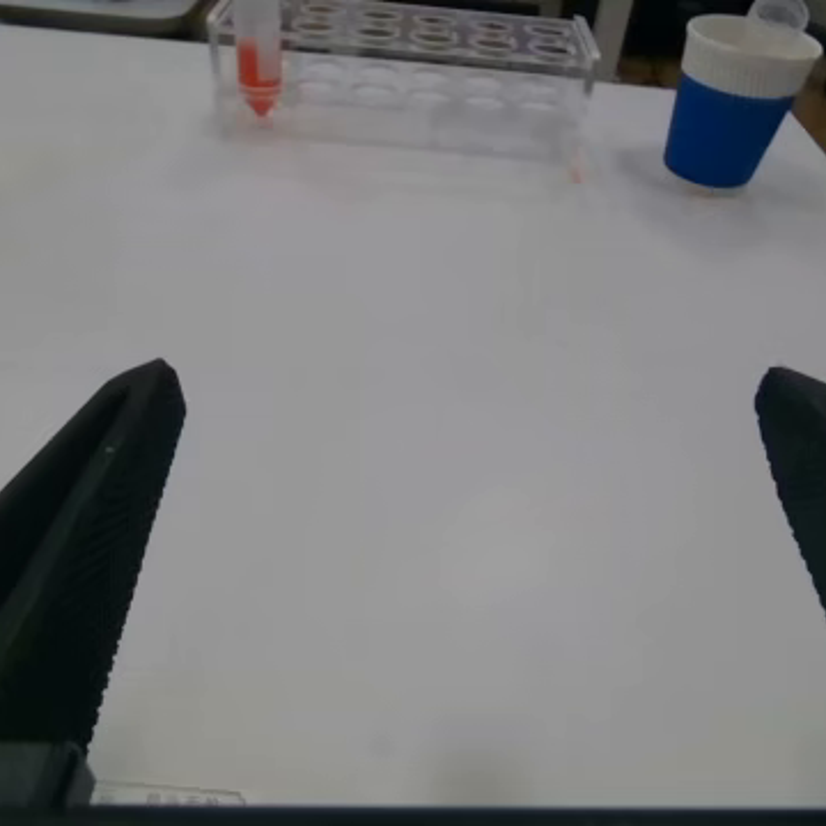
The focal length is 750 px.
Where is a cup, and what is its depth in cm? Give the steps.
Pixel: (744, 67)
Edges: (678, 92), (786, 113)
Apparent span = sqrt((786 - 678)^2 + (113 - 92)^2) = 110 px
Actual span: about 6.4 cm
Depth = focal length * actual span / apparent span = 750 * 6.4 / 110 = 43.6 cm
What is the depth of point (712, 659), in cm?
24.7
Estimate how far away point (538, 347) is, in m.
0.36
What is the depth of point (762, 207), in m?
0.48
